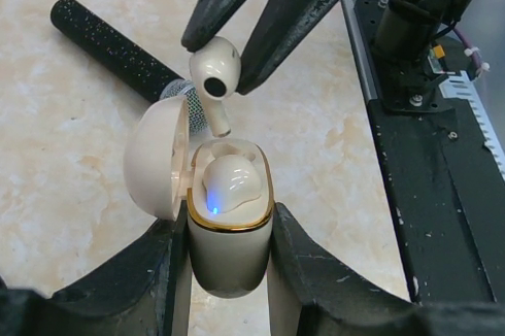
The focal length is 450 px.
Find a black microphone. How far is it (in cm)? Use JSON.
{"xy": [137, 68], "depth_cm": 44.2}
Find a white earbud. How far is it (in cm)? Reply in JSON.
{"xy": [215, 63], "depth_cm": 11.6}
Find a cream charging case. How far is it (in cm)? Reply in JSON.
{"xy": [164, 177], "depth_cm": 10.3}
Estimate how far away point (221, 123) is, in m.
0.13
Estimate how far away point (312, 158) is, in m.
0.44
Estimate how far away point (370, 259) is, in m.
0.38
